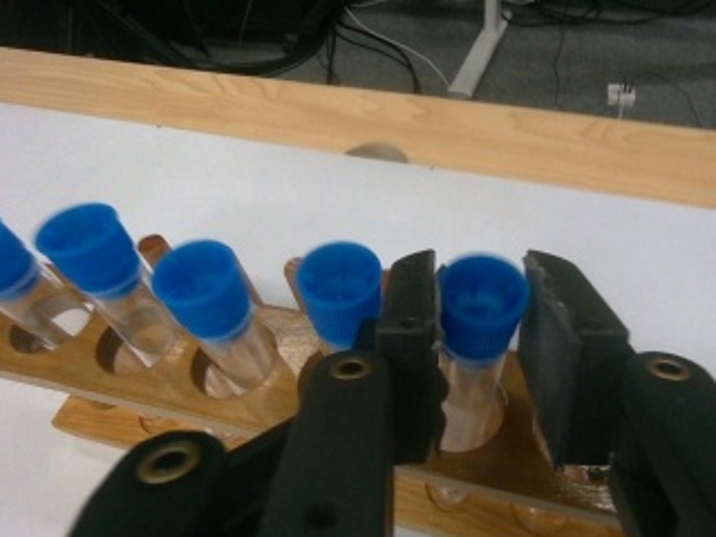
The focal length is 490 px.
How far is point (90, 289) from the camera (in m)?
0.110
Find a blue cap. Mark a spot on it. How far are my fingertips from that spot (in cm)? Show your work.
Where the fingertips would meet: at (469, 296), depth ~ 11.2 cm
Blue cap: at (341, 269), depth ~ 8.2 cm
Forward = object depth - fingertip depth = 8.2 - 11.2 = -3.0 cm
Right of the fingertips ~ -2.4 cm
Down from the fingertips ~ -0.6 cm
Straight-line distance = sqrt(forward**2 + right**2 + down**2) = sqrt((-3.0)**2 + (-2.4)**2 + (-0.6)**2) = 3.9 cm
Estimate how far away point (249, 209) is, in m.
0.282
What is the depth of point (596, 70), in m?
1.425
